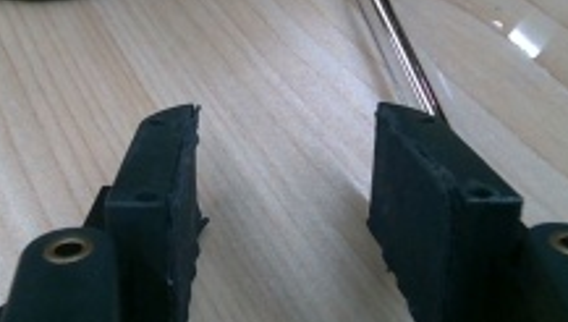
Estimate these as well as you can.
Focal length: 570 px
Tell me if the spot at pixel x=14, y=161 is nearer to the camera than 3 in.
No.
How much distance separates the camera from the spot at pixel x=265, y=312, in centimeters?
10.2 cm.
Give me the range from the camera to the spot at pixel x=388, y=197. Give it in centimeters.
8.7 cm.
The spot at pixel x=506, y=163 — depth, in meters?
0.119 m.
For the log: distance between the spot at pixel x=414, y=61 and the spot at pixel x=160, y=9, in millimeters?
61 mm.
